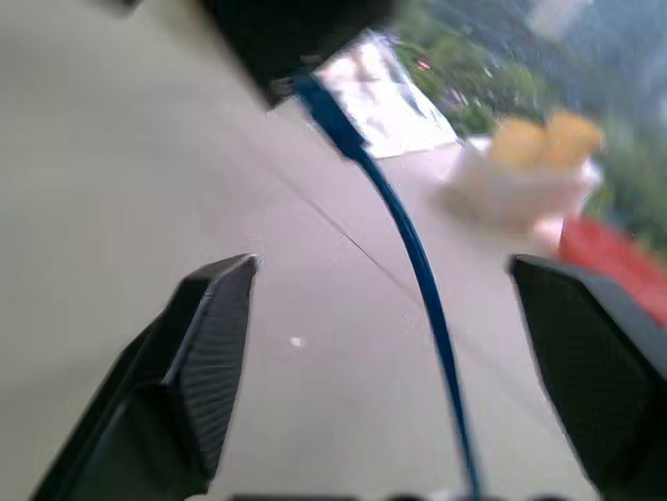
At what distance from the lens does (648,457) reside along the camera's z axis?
61 millimetres

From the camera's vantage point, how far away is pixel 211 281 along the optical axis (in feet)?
0.245

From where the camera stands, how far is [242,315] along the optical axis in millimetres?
86

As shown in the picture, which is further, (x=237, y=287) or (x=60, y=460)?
(x=237, y=287)

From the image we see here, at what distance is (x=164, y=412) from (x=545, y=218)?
48.6 centimetres

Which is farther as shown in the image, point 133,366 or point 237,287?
point 237,287

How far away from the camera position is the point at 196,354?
65 mm

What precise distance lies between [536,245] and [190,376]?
426 mm

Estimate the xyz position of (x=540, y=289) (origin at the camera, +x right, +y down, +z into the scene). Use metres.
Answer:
(0.045, 0.008, 0.087)

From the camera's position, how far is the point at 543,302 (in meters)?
0.085

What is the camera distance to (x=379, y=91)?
1.834 feet

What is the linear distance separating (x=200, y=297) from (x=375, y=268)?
0.219 m

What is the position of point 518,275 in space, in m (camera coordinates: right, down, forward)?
(0.046, 0.006, 0.098)

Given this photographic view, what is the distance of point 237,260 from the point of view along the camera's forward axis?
0.090 metres

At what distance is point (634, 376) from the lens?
0.198 ft

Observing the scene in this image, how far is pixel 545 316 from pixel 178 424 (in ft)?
0.236

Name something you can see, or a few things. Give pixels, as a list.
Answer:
- cable (416, 261)
- dark box (293, 30)
